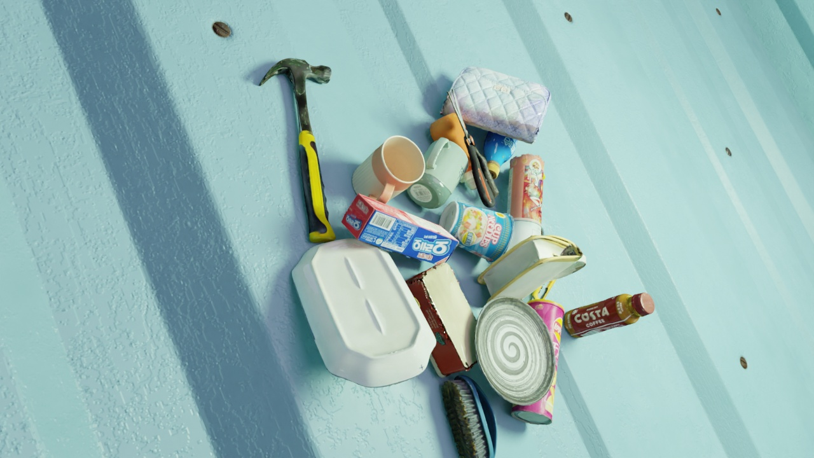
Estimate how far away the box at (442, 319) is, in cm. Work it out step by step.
Edge pixels: (432, 267), (464, 371)
Physical size ≈ 17.6 cm
Size in the image = √((464 - 432)² + (371 - 267)²) = 109 px
Focal length ≈ 580 px
Distance = focal length · physical size / size in the image = 580 · 17.6 / 109 = 93.7 cm
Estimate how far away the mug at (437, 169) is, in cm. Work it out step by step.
Edge pixels: (454, 142), (422, 207)
Physical size ≈ 12.8 cm
Size in the image = √((454 - 422)² + (207 - 142)²) = 72 px
Distance = focal length · physical size / size in the image = 580 · 12.8 / 72 = 103.1 cm
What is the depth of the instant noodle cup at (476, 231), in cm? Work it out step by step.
Edge pixels: (439, 220), (510, 239)
Physical size ≈ 13.2 cm
Size in the image = √((510 - 439)² + (239 - 220)²) = 73 px
Distance = focal length · physical size / size in the image = 580 · 13.2 / 73 = 104.9 cm
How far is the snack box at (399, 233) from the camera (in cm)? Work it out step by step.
Edge pixels: (345, 211), (451, 253)
Physical size ≈ 18.1 cm
Size in the image = √((451 - 345)² + (253 - 211)²) = 114 px
Distance = focal length · physical size / size in the image = 580 · 18.1 / 114 = 92.1 cm
